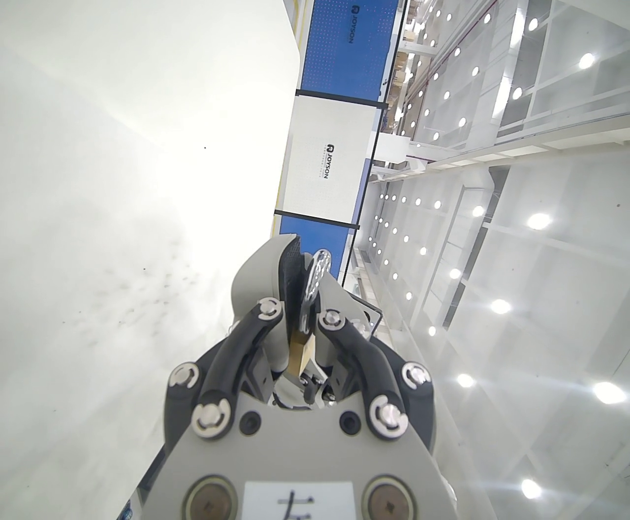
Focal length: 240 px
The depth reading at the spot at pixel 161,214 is nineteen centimetres.
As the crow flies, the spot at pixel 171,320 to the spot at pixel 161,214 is eleven centimetres.
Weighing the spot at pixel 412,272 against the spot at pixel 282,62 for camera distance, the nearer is the spot at pixel 282,62.
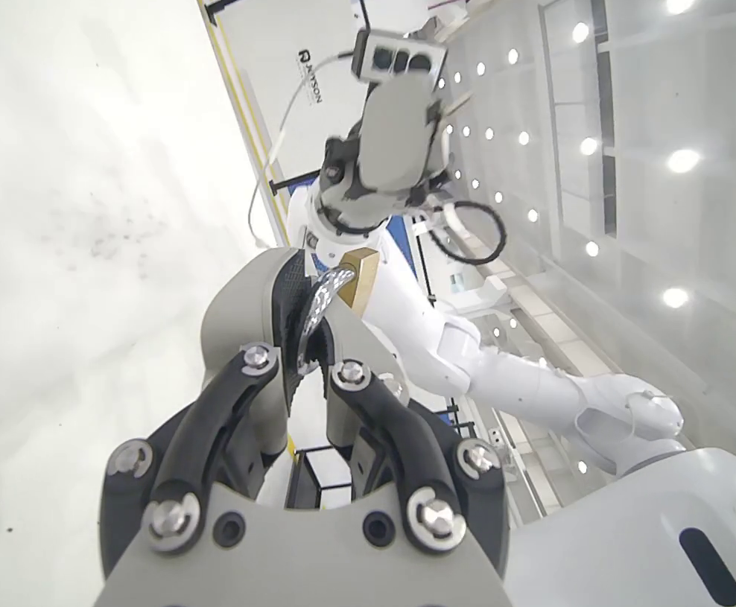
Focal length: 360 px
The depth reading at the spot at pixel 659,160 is six hundred seventy-one centimetres.
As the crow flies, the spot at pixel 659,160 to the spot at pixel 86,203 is eight hundred eighty-three centimetres.
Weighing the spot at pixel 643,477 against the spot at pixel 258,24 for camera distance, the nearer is the spot at pixel 643,477.
